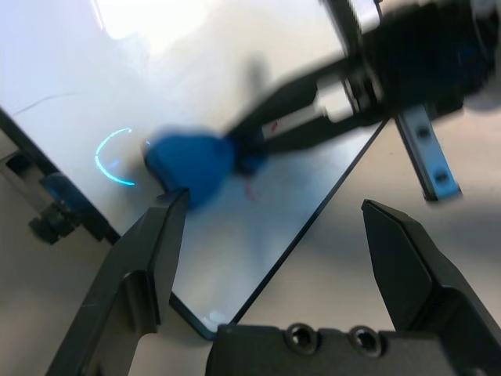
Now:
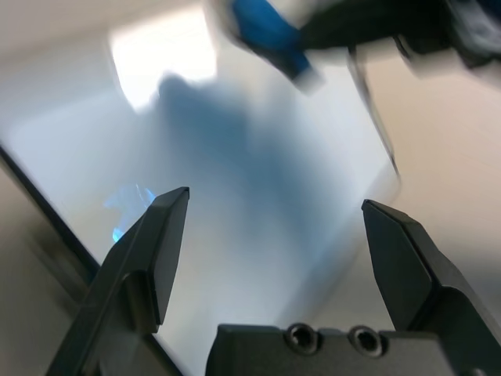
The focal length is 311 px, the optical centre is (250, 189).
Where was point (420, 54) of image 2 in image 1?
moved
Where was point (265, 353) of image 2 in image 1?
on the gripper
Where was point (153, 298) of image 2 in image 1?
on the gripper
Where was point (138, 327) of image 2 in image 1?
on the gripper
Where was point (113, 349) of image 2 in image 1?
on the gripper
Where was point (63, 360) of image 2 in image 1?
on the gripper
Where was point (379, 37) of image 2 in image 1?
moved
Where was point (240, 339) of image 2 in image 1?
on the gripper
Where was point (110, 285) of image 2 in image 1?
on the gripper
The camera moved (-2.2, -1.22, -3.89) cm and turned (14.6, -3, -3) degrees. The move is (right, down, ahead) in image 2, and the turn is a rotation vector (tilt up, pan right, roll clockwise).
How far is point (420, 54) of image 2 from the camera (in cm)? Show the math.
Match in image 1: it moved, so can't triangulate
Depth ≈ 16.7 cm
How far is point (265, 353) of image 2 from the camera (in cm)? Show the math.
Match in image 1: it moves with the camera, so can't triangulate
Depth ≈ 5.5 cm
